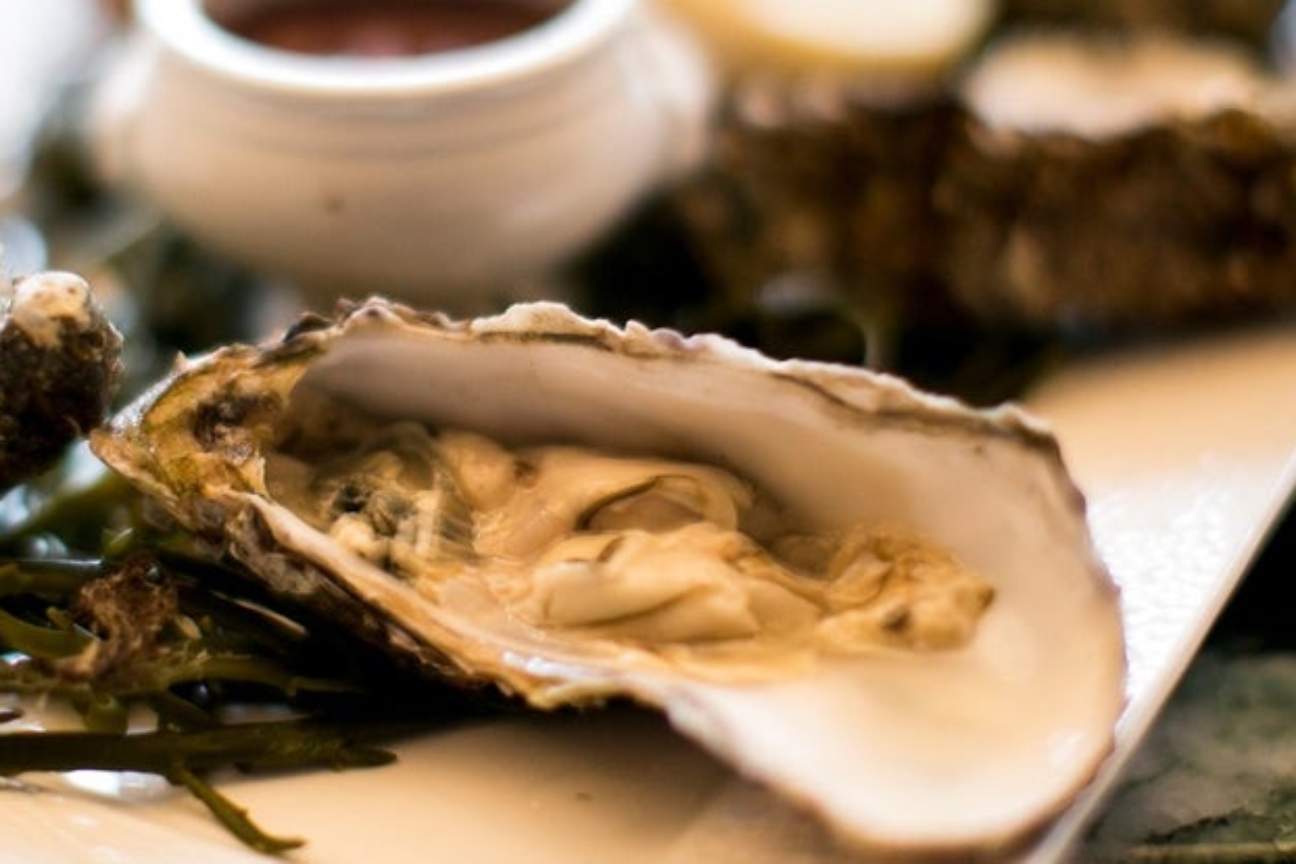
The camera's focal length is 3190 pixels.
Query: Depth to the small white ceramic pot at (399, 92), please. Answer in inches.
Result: I'd say 13.5 in.
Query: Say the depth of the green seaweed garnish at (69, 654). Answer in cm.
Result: The camera is 30.3 cm from the green seaweed garnish at (69, 654).
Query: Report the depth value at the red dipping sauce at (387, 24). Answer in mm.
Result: Somewhere near 369 mm.
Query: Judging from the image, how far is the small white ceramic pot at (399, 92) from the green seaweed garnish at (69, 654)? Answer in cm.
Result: That's roughly 7.6 cm.
